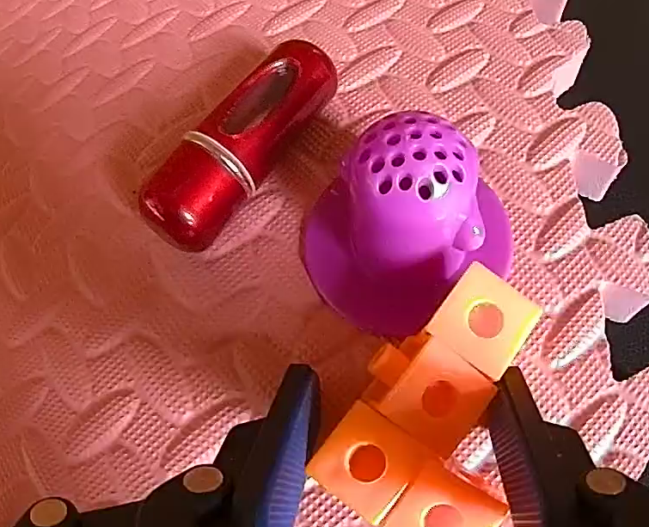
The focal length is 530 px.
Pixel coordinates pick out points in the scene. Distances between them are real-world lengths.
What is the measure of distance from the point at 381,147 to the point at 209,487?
7.4 cm

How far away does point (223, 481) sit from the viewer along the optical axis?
8.2 cm

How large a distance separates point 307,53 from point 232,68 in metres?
0.046

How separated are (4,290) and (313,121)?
11.9 centimetres

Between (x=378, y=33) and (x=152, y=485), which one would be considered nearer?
(x=152, y=485)

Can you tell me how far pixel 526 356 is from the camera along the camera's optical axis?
12.7 cm

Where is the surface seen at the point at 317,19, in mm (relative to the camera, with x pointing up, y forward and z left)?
(94, 190, 5)

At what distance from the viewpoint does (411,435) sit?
0.106 m

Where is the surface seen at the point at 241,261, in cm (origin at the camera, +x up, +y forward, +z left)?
(0.0, 14.9, 2.3)

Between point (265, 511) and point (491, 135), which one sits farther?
point (491, 135)

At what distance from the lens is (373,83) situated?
0.565ft

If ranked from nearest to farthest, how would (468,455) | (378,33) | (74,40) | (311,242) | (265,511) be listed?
1. (265,511)
2. (468,455)
3. (311,242)
4. (378,33)
5. (74,40)

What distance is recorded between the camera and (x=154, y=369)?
0.454 ft

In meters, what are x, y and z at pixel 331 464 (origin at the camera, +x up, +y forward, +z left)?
(-0.043, 0.107, -0.001)

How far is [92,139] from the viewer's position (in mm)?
177

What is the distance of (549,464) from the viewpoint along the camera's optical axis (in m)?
0.083

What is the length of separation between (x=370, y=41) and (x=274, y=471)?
0.153 meters

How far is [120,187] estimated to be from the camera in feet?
0.545

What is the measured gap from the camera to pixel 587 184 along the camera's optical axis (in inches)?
6.25

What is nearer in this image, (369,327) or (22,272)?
(369,327)

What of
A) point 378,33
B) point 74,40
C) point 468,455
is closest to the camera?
point 468,455

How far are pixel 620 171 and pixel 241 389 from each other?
148mm

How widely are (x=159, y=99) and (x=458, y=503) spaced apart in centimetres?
16.2
